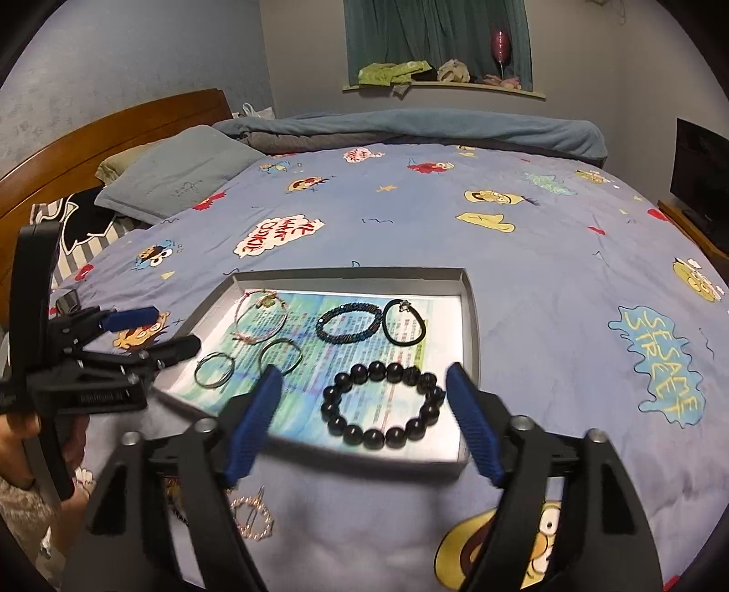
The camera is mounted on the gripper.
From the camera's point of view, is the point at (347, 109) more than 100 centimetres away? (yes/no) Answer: yes
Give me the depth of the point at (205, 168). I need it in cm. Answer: 86.0 centimetres
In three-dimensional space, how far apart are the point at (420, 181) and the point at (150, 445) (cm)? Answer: 68.2 centimetres
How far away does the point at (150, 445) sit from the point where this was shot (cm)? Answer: 6.1 centimetres
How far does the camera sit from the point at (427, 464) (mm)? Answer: 135 millimetres
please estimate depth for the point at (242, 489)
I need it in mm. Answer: 170 millimetres
